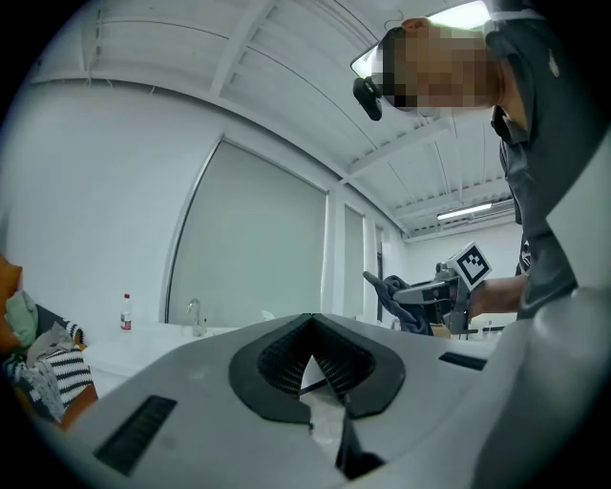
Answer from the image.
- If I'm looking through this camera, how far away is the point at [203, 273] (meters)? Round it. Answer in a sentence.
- The point at [203, 273] has a depth from the camera of 0.97 m.
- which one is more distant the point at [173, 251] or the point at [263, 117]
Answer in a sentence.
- Between the point at [173, 251] and the point at [263, 117], the more distant from the lens is the point at [263, 117].
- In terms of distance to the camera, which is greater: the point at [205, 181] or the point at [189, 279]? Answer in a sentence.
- Looking at the point at [205, 181] and the point at [189, 279], the one further back is the point at [205, 181].
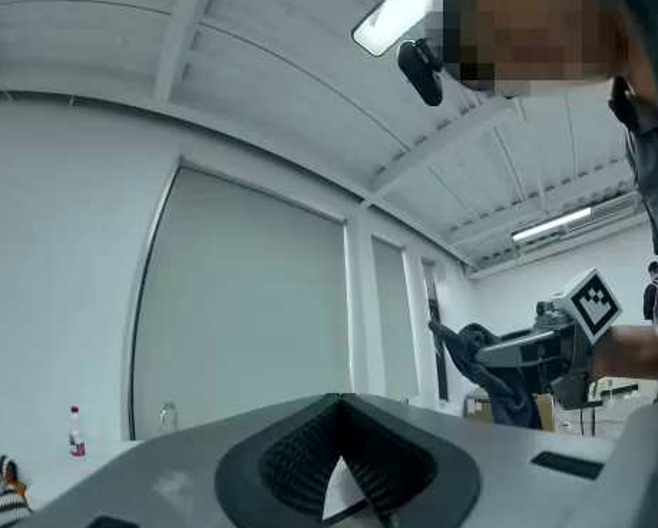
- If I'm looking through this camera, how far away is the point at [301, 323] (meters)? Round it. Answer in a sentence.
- The point at [301, 323] has a depth from the camera of 1.51 m.
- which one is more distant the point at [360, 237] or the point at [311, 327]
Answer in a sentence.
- Between the point at [360, 237] and the point at [311, 327], the more distant from the lens is the point at [360, 237].
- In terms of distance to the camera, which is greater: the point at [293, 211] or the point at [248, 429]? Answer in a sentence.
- Looking at the point at [293, 211] and the point at [248, 429], the one further back is the point at [293, 211].
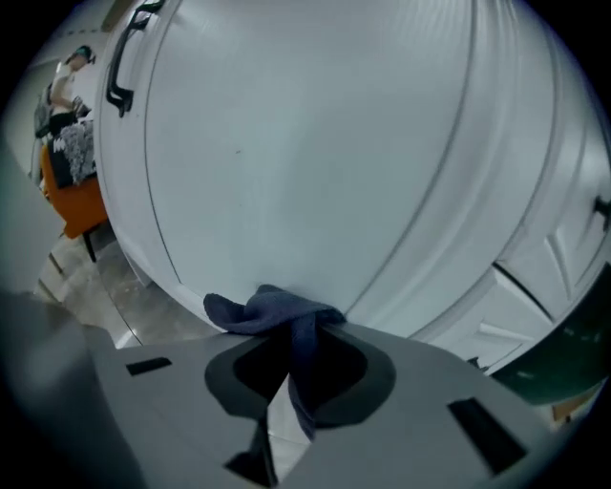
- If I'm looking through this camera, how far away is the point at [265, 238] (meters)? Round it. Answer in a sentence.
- The point at [265, 238] has a depth from the camera of 0.07 m.
